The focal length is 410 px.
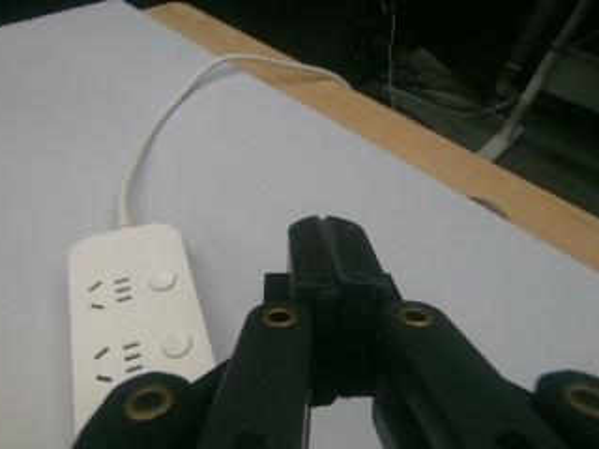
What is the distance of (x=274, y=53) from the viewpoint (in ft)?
1.843

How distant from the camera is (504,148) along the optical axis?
1.706 meters

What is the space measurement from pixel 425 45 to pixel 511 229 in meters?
1.980

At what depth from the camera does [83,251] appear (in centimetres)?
24.2

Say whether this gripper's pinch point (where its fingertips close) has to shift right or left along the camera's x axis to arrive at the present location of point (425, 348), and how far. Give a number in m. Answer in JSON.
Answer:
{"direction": "right", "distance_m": 0.017}

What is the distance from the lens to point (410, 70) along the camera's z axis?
2.146 meters

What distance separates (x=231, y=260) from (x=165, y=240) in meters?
0.054

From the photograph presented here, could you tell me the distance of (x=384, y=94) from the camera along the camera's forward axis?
1.942 m

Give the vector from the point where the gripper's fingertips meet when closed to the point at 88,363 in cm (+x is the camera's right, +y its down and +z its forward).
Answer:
(-11.0, 6.2, 8.7)

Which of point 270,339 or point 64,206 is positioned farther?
point 64,206

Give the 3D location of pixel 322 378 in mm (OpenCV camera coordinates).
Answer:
(4, 30, 79)

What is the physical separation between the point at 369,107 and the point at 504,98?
1.784m

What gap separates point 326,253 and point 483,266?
274mm

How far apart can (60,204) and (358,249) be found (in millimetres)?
290

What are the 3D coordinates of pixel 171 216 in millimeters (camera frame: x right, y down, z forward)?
(-100, -7, 313)

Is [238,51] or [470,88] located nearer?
[238,51]

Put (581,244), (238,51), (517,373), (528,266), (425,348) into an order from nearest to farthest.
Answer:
(425,348), (517,373), (528,266), (581,244), (238,51)

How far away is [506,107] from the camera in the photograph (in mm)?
1965

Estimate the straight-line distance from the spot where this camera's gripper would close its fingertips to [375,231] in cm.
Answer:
22.9

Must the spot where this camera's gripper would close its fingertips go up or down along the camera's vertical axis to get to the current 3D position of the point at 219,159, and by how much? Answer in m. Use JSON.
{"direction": "up", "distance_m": 0.067}

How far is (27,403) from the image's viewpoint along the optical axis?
8.23 inches

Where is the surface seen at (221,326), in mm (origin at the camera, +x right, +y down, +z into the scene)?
(-50, 66, 258)

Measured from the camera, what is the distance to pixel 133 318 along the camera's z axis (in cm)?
21.8

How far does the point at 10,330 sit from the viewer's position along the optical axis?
23.3cm

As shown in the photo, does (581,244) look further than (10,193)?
Yes

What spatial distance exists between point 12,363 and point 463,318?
28.7 centimetres

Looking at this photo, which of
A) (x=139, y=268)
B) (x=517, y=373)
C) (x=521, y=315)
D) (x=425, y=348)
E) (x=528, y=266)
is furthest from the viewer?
(x=528, y=266)
